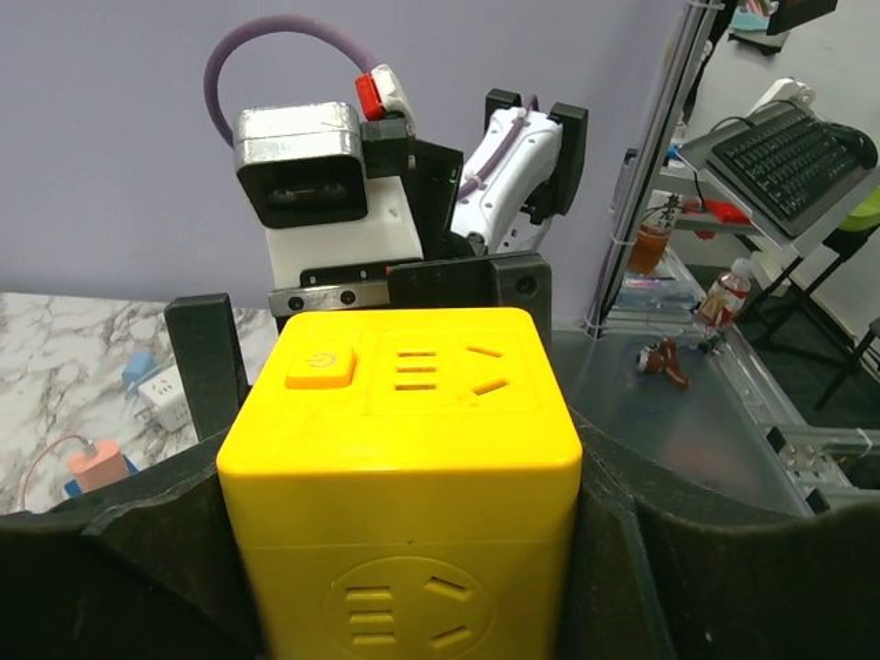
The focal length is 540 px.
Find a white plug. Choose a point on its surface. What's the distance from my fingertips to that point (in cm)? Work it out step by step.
Where the fingertips would meet: pixel (420, 404), depth ~ 14.9 cm
White plug: pixel (162, 395), depth ~ 67.6 cm
Forward = object depth - fingertip depth = 67.6 - 14.9 = 52.7 cm
Right of the fingertips ~ -34.8 cm
Down from the fingertips ~ 5.5 cm
Straight-line distance = sqrt(forward**2 + right**2 + down**2) = sqrt(52.7**2 + (-34.8)**2 + 5.5**2) = 63.4 cm
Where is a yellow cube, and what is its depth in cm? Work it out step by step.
Position in the image: (399, 459)
Edge pixels: (222, 484), (578, 484)
Size in the image = 578 - 222 = 356 px
Real size ~ 5.6 cm
Distance = focal length * real size / size in the image = 540 * 5.6 / 356 = 8.5 cm
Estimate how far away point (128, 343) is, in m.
0.82
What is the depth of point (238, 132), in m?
0.18
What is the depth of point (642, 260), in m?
1.12
